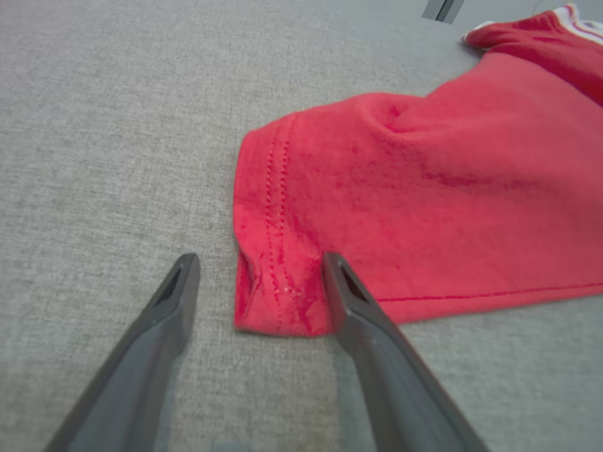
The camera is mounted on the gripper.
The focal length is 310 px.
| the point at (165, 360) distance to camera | 7.0 centimetres. |
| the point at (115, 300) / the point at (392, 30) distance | 26.9 centimetres. |
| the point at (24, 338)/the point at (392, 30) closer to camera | The point at (24, 338). |
